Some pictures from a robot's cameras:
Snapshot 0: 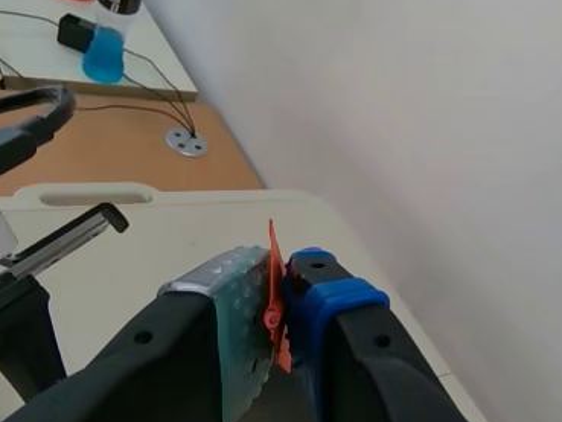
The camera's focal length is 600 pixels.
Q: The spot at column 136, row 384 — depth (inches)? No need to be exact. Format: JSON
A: {"result_in": 3}
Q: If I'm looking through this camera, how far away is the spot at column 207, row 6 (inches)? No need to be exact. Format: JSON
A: {"result_in": 46}
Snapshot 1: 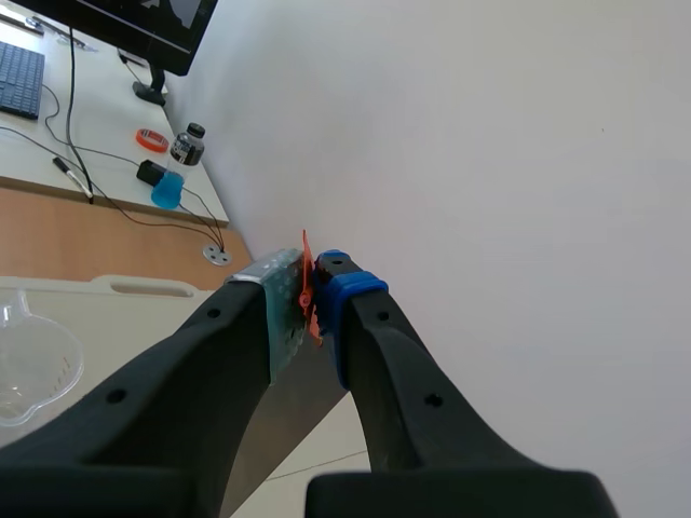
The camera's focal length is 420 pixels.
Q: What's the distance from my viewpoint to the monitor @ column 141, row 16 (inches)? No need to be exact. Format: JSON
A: {"result_in": 46}
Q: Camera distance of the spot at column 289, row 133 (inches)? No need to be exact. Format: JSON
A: {"result_in": 41}
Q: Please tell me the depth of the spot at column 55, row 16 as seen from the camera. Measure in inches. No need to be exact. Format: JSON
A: {"result_in": 43}
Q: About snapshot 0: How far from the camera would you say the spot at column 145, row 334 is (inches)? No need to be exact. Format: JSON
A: {"result_in": 4}
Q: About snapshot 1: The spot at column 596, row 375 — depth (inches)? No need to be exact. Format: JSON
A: {"result_in": 21}
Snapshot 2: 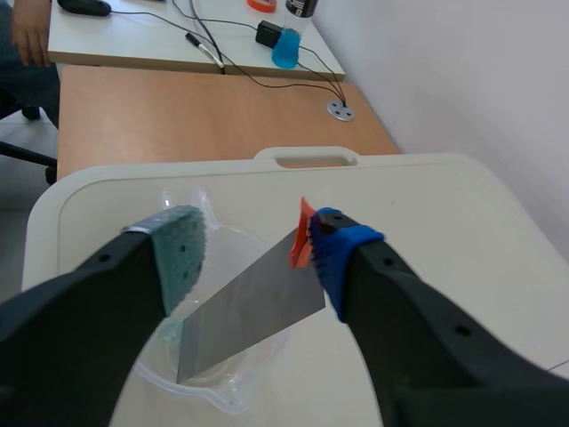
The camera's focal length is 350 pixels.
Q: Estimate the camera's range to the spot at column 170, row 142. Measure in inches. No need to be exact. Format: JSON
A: {"result_in": 25}
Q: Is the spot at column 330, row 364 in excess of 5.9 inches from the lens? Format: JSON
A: {"result": true}
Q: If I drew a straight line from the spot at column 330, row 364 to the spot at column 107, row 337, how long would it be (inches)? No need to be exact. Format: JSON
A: {"result_in": 9}
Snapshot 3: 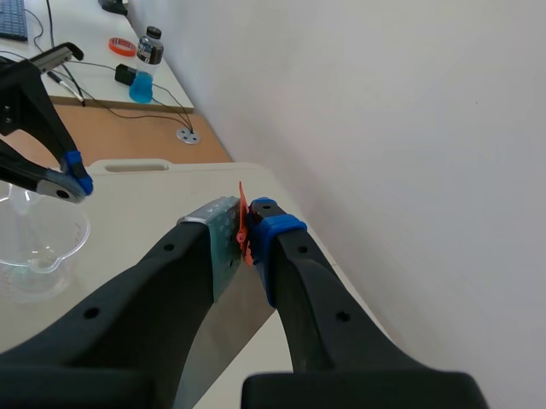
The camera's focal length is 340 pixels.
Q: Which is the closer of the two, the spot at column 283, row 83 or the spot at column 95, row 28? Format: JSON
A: {"result": "spot at column 283, row 83"}
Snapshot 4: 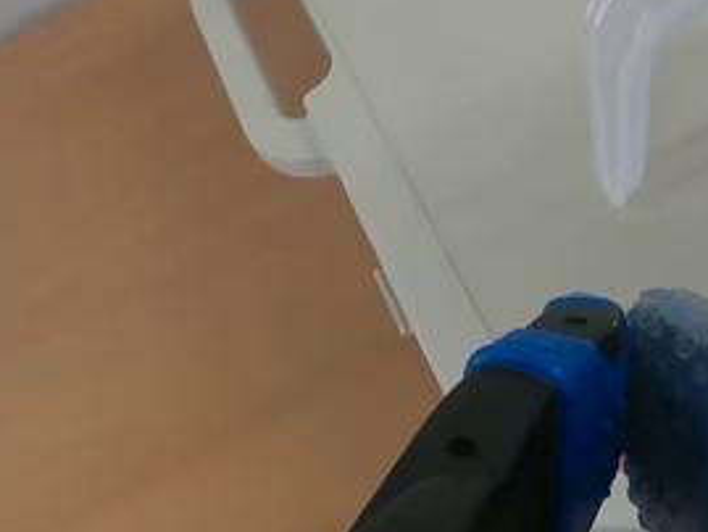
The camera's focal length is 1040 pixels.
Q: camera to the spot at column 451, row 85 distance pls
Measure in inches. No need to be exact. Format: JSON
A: {"result_in": 15}
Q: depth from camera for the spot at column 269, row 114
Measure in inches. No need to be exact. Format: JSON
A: {"result_in": 17}
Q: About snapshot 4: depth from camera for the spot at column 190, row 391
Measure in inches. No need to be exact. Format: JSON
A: {"result_in": 25}
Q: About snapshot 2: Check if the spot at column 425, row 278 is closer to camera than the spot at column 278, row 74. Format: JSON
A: {"result": true}
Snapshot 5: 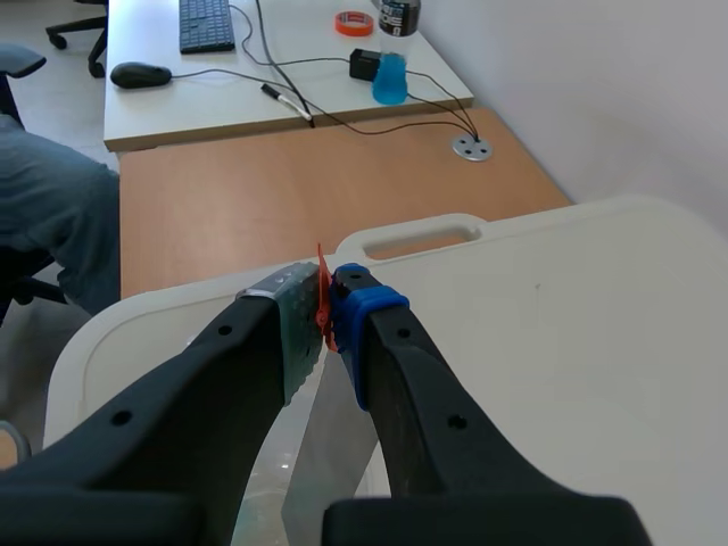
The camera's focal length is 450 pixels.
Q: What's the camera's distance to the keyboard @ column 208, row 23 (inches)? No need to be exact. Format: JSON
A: {"result_in": 38}
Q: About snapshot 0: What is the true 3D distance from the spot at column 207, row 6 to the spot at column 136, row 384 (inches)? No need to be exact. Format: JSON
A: {"result_in": 46}
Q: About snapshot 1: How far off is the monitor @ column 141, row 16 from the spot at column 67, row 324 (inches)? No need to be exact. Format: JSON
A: {"result_in": 43}
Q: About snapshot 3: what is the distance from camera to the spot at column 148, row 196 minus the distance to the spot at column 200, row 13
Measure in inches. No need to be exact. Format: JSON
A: {"result_in": -22}
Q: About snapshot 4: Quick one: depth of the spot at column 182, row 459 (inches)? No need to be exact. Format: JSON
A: {"result_in": 24}
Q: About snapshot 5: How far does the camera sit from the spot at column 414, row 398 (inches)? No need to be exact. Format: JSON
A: {"result_in": 3}
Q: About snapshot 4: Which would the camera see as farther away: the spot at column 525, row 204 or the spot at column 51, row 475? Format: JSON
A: {"result": "spot at column 51, row 475"}
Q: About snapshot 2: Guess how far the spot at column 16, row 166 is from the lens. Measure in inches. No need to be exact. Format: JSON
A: {"result_in": 50}
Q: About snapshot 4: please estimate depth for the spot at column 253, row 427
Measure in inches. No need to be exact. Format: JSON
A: {"result_in": 24}
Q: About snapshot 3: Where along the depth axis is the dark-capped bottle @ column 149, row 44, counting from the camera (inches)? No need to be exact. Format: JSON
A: {"result_in": 36}
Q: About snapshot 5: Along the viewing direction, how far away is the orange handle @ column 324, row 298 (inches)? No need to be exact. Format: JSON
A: {"result_in": 5}
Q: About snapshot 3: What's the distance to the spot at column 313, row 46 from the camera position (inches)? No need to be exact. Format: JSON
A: {"result_in": 30}
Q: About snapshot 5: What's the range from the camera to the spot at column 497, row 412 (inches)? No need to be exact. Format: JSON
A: {"result_in": 11}
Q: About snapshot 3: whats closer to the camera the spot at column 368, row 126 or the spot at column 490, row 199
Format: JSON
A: {"result": "spot at column 490, row 199"}
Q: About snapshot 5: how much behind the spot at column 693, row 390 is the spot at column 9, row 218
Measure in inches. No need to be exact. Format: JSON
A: {"result_in": 22}
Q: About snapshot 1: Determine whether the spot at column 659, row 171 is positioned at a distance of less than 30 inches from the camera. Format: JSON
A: {"result": true}
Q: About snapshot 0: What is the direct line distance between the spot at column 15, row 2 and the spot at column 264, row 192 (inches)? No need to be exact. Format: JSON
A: {"result_in": 30}
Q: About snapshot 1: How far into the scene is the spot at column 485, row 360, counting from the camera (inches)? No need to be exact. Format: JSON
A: {"result_in": 25}
